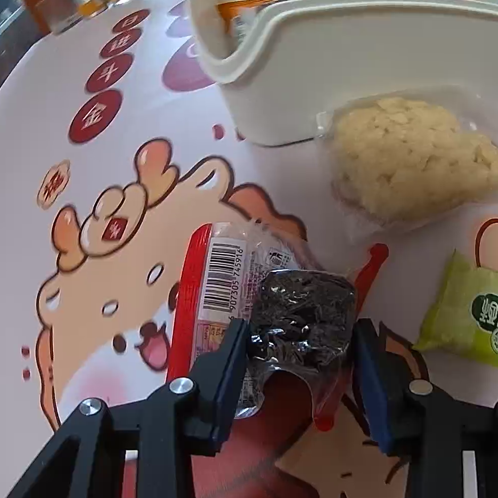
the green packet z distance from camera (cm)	11.0
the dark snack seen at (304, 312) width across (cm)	3.9
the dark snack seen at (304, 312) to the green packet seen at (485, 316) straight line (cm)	7.5
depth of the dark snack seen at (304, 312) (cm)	11.7
